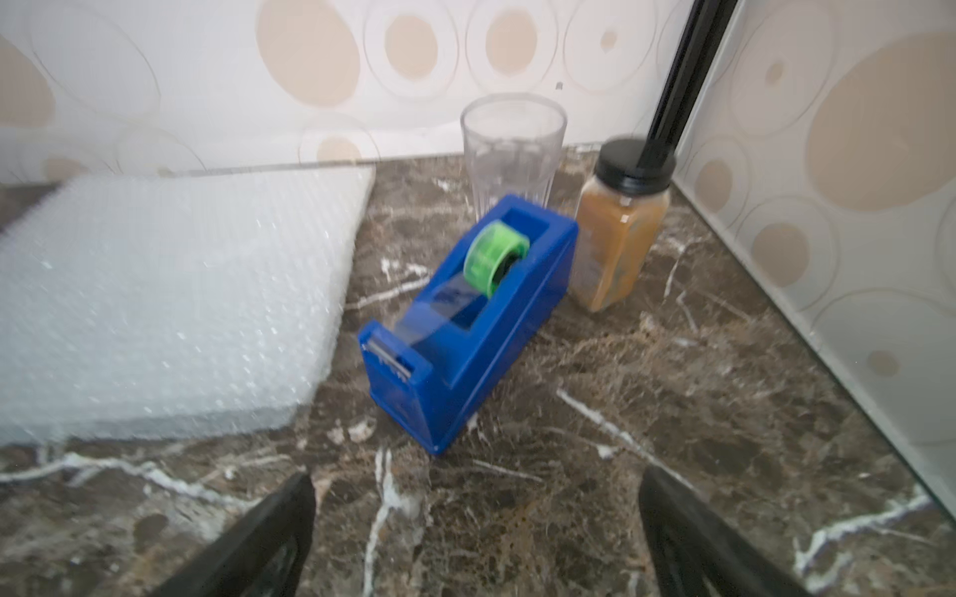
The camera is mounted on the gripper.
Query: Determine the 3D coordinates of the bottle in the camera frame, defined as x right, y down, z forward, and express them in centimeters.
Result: (8.7, -5.5, 19.4)
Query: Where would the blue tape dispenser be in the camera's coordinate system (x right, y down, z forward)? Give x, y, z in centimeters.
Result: (1.7, 0.5, 18.2)
